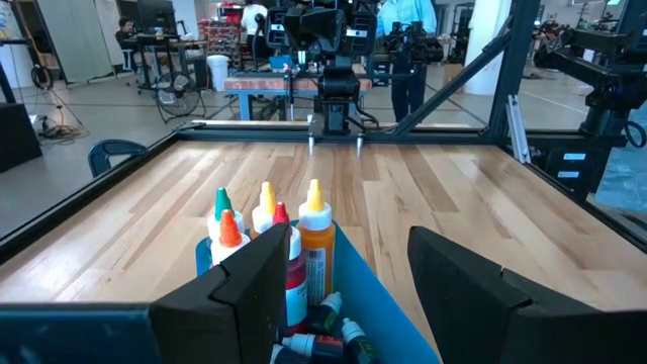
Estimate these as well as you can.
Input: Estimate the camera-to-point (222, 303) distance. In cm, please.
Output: Point (222, 303) sits about 5.8 cm away.
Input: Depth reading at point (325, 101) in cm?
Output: Somewhere near 70.6 cm.
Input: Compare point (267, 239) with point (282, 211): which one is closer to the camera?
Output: That's point (267, 239).
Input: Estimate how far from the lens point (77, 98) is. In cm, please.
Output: That's 417.2 cm.
